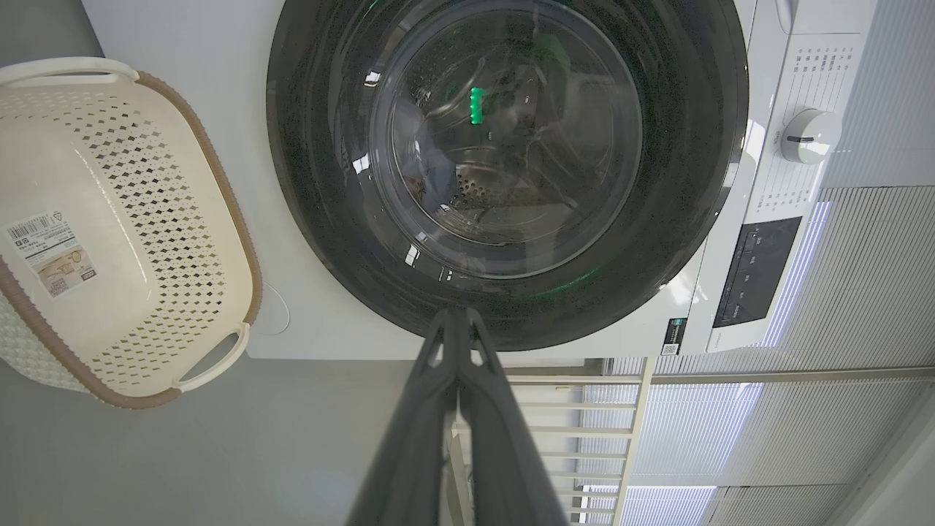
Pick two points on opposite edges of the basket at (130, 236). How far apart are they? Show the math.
True size ≈ 28.7 cm
Edges: (130, 68), (130, 408)
Size in pixels = 408 - 68 = 340 px
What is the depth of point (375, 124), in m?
0.39
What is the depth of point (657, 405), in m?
1.61
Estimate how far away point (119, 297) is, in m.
0.40
